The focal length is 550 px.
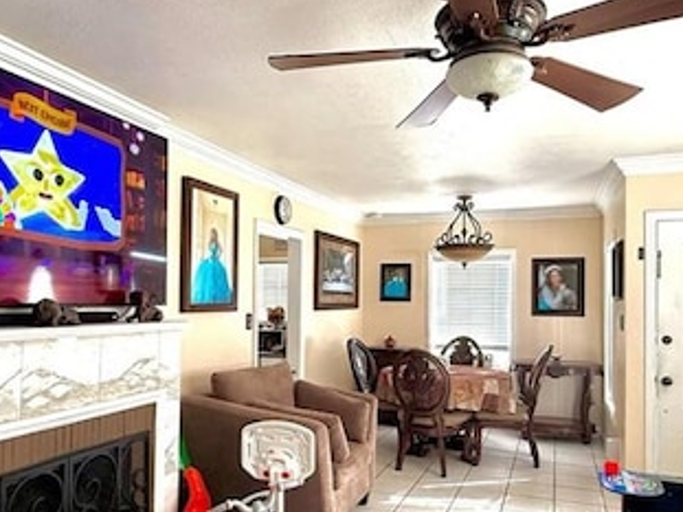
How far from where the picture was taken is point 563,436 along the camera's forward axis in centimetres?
540

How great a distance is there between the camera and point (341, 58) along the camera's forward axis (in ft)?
5.46

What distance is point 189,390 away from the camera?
11.8 ft

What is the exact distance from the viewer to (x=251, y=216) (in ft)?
14.2

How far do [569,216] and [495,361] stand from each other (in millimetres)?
1739

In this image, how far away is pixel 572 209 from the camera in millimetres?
5914

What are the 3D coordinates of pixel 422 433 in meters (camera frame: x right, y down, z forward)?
(0.67, 1.49, 4.50)

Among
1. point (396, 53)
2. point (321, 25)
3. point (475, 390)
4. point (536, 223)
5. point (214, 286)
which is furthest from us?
point (536, 223)

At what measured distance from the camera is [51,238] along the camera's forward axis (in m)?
2.44

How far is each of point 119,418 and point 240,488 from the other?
961 mm

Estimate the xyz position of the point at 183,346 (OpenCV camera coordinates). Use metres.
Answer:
(-1.01, 0.59, 3.51)

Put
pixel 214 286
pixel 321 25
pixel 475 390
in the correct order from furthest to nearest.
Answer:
1. pixel 475 390
2. pixel 214 286
3. pixel 321 25

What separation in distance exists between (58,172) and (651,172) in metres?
3.74

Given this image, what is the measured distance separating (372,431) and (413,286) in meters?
2.91

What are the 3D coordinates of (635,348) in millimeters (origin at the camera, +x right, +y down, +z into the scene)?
(2103, 672, 3929)

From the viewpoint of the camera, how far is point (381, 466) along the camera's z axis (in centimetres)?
451

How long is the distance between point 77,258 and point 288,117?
52.8 inches

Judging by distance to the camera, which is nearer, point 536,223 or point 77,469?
point 77,469

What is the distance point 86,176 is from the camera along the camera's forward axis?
105 inches

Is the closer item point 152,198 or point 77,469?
point 77,469

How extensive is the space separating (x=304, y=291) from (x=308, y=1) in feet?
11.4

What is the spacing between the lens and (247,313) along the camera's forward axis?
4.22 meters

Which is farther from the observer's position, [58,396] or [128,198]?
[128,198]
